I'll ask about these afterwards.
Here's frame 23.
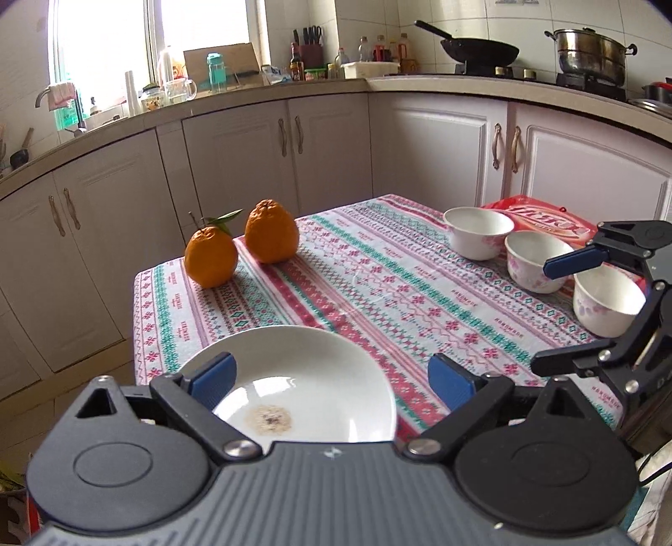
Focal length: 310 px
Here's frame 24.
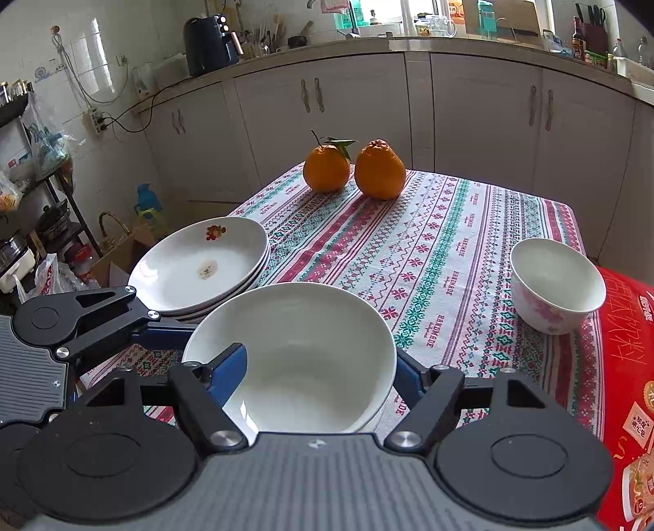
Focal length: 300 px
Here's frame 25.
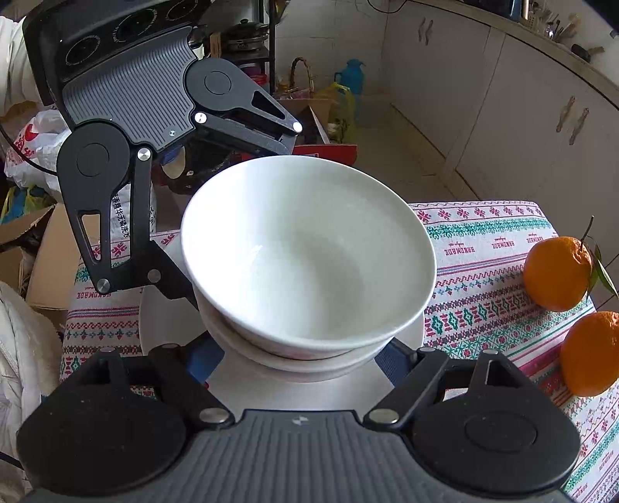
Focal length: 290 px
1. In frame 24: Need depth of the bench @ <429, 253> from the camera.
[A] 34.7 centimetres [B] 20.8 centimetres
A
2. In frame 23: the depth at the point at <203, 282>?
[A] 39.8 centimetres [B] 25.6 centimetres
A
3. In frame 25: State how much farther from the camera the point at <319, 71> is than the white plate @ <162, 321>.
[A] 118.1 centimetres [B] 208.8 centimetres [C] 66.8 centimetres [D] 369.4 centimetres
A
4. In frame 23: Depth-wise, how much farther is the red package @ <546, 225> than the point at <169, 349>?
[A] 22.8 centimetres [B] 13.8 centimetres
A
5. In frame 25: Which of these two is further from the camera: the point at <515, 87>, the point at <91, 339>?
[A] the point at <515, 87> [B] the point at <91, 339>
A
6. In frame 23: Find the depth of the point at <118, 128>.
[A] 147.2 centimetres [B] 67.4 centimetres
B
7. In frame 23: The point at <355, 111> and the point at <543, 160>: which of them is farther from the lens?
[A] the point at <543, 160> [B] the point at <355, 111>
B
